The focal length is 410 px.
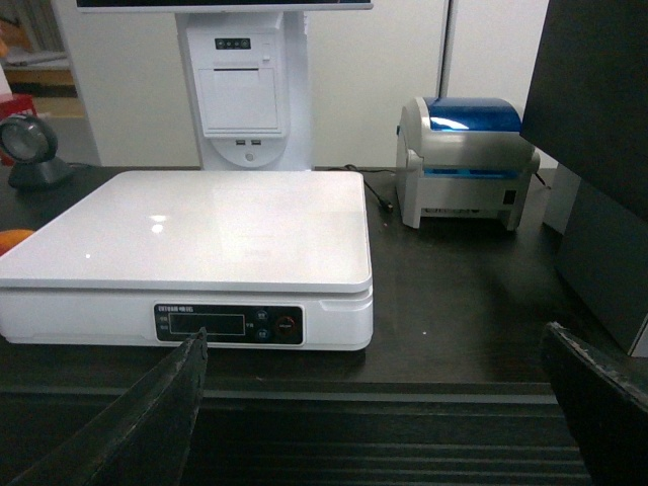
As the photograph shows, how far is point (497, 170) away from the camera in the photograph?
1.841 ft

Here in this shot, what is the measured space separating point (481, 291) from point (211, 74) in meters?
0.459

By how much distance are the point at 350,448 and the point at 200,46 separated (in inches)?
20.92

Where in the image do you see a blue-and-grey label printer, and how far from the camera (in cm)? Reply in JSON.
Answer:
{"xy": [466, 162], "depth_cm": 55.5}

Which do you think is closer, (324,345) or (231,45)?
(324,345)

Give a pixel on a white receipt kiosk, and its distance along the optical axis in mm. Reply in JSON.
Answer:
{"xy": [242, 87], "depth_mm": 570}

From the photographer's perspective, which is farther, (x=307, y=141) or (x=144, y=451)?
(x=307, y=141)

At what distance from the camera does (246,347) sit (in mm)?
372

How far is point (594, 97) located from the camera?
347 millimetres

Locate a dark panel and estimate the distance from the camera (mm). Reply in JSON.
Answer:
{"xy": [597, 151], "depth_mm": 344}

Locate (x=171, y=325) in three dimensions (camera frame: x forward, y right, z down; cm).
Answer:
(36.0, -14.2, 6.5)

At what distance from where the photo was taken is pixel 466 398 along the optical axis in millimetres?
381

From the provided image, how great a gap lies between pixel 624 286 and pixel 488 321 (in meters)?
0.128

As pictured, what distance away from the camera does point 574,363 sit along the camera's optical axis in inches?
3.36

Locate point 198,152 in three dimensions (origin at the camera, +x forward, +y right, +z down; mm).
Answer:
(668, -218, -164)

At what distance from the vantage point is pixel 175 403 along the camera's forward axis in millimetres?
82

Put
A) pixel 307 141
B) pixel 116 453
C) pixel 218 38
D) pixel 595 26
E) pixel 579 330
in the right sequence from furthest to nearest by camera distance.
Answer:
pixel 307 141
pixel 218 38
pixel 579 330
pixel 595 26
pixel 116 453

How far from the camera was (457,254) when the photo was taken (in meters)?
0.556

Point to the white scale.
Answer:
(192,237)

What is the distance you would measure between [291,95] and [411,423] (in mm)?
462

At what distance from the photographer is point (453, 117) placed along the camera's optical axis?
554mm
